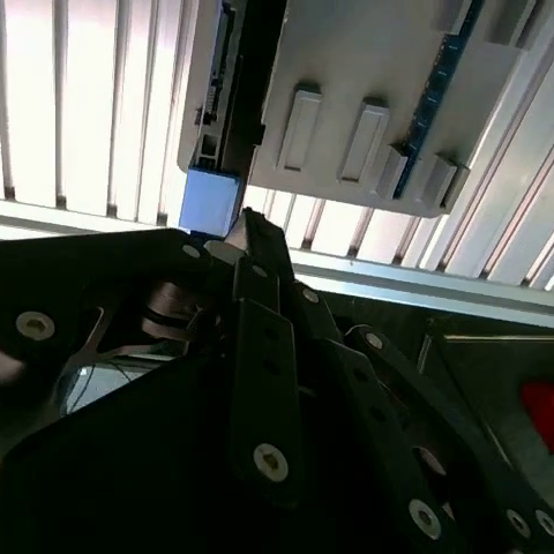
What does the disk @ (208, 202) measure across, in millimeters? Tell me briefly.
The breadth of the disk @ (208, 202) is about 21 mm.
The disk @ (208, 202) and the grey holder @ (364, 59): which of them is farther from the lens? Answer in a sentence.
Comparing the disk @ (208, 202) with the grey holder @ (364, 59), the object at greater depth is the grey holder.
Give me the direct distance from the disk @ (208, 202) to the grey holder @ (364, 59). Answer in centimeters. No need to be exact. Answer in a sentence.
The distance of the disk @ (208, 202) from the grey holder @ (364, 59) is about 18 cm.
